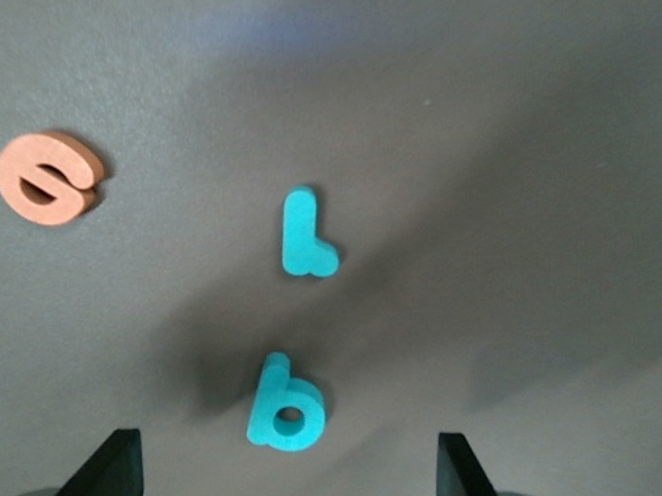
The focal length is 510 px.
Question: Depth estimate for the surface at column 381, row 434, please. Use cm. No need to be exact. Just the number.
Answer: 18

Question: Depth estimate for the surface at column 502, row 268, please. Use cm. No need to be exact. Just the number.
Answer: 16

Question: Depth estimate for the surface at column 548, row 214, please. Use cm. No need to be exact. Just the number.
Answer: 15

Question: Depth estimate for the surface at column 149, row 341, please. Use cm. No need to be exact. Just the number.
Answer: 16

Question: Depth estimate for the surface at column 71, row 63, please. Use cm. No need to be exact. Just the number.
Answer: 14

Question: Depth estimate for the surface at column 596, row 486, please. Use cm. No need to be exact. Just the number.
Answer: 19

